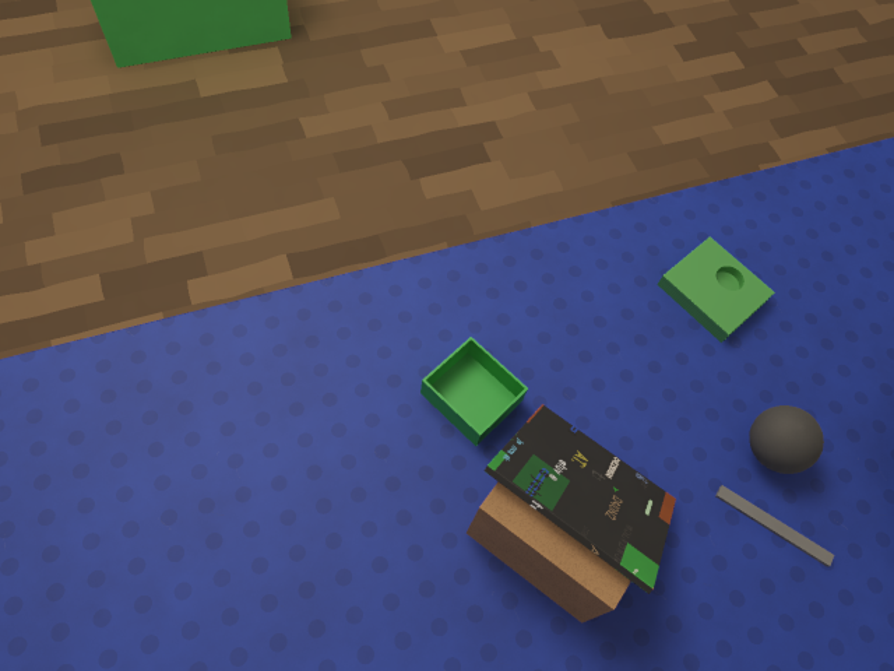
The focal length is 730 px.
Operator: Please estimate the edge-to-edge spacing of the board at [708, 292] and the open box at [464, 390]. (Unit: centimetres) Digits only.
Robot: 18.6
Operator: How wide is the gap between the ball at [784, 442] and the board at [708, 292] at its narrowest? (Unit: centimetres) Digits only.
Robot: 7.8
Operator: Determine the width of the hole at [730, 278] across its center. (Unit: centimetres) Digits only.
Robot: 2.7
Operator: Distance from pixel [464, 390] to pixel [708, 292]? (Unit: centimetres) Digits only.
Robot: 25.2
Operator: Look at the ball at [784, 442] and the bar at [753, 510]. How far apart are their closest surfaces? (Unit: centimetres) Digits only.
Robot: 3.2
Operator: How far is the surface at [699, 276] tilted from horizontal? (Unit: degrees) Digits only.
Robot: 0
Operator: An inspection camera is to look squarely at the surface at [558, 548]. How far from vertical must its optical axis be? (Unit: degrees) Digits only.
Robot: 0
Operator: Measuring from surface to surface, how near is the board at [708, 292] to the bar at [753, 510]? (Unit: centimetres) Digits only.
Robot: 13.9
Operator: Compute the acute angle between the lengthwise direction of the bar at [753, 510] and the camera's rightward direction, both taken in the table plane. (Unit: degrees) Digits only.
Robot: 33
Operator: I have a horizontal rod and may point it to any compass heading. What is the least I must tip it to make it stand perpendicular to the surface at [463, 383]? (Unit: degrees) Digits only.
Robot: 90
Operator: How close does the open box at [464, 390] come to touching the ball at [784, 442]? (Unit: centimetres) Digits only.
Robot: 19.2
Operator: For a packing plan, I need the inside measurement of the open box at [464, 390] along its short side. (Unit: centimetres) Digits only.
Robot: 5.6
